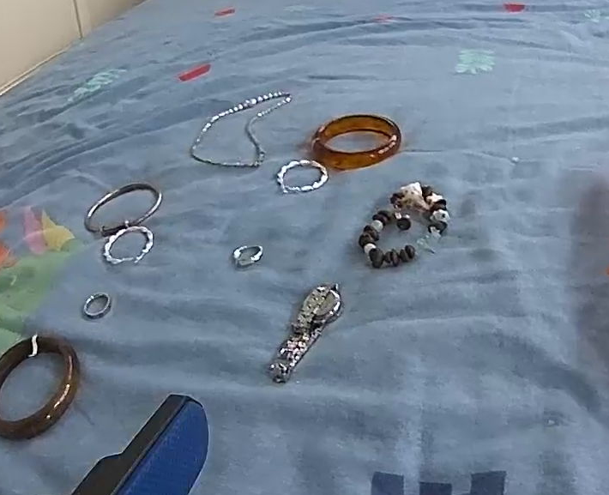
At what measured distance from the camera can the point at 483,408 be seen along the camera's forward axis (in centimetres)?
23.2

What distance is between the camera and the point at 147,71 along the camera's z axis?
70.4 cm

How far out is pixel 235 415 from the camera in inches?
10.10

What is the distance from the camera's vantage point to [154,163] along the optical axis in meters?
0.474

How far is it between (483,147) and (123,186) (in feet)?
1.033

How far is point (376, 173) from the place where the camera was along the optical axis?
39.7cm

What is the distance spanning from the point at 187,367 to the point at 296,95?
34.3cm

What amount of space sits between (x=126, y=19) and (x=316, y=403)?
3.778 ft

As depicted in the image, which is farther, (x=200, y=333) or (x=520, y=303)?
(x=200, y=333)

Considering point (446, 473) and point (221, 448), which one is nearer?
point (446, 473)

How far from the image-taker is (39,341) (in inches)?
12.62

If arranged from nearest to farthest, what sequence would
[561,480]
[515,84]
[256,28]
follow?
[561,480]
[515,84]
[256,28]

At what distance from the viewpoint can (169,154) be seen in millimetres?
481

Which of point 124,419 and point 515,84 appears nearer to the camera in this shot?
point 124,419

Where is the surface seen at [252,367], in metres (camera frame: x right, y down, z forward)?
(-0.030, 0.064, 0.282)

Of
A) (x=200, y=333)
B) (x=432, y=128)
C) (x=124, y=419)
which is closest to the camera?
(x=124, y=419)

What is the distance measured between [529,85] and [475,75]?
0.063 meters

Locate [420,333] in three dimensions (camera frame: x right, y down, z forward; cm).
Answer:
(6.1, 4.6, 27.3)

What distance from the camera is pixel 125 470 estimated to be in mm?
85

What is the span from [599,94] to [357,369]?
16.86 inches

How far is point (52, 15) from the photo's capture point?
4.528ft

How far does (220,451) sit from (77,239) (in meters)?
0.243

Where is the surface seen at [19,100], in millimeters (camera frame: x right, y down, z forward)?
(-493, -236, 775)
